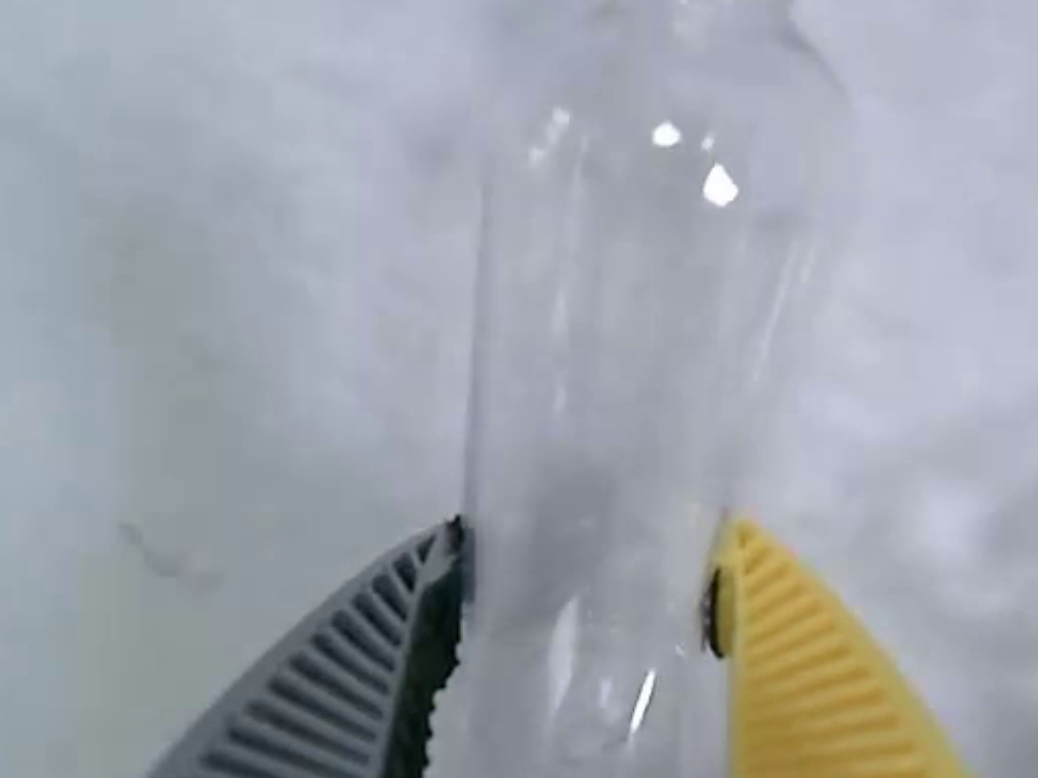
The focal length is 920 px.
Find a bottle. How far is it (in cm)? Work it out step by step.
Location: (666, 166)
Endpoints: (475, 319), (765, 385)
Apparent span = √((765 - 475)² + (385 - 319)²) = 297 px
True span ≈ 4.8 cm
Distance = focal length · true span / apparent span = 920 · 4.8 / 297 = 14.9 cm
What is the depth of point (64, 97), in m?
0.161
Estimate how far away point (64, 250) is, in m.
0.169
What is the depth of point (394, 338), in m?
0.162
